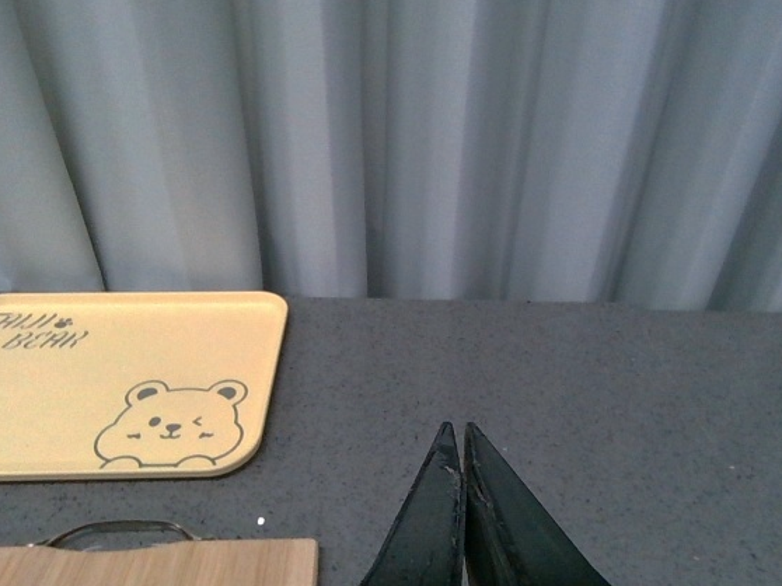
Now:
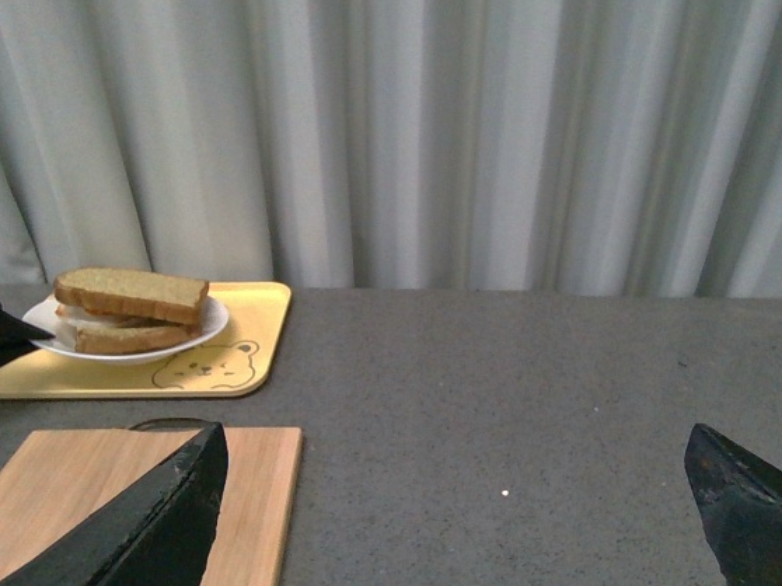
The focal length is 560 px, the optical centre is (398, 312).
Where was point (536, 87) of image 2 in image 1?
[628, 34]
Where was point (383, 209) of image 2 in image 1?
[407, 198]
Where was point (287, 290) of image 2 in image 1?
[283, 304]
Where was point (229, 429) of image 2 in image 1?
[207, 544]
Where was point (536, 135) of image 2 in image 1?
[621, 101]
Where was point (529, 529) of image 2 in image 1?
out of view
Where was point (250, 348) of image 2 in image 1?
[235, 392]
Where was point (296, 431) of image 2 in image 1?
[310, 545]
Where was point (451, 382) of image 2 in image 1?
[519, 446]
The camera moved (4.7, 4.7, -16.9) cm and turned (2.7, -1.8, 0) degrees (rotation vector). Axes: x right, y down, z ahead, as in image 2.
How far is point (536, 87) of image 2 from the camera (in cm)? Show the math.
Same point in image 1: (628, 34)
Lens distortion: small
Without the rotation = (628, 34) rotated by (-2.7, 1.8, 0) degrees = (643, 63)
Disparity in x = 643 - 536 = 107 px
Pixels from centre = 643 - 398 = 245 px
Depth = (focal length * move right - pixels from centre * move ahead) / disparity = (560 * 4.7 - 245 * (-16.9)) / 107 = (2632 - (-4140.5)) / 107 = 6772.5 / 107 = 63.3 cm
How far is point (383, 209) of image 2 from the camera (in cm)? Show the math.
Same point in image 1: (407, 198)
Lens distortion: small
Without the rotation = (407, 198) rotated by (-2.7, 1.8, 0) degrees = (424, 225)
Disparity in x = 424 - 383 = 41 px
Pixels from centre = 424 - 398 = 26 px
Depth = (focal length * move right - pixels from centre * move ahead) / disparity = (560 * 4.7 - 26 * (-16.9)) / 41 = (2632 - (-439.4)) / 41 = 3071.4 / 41 = 74.9 cm
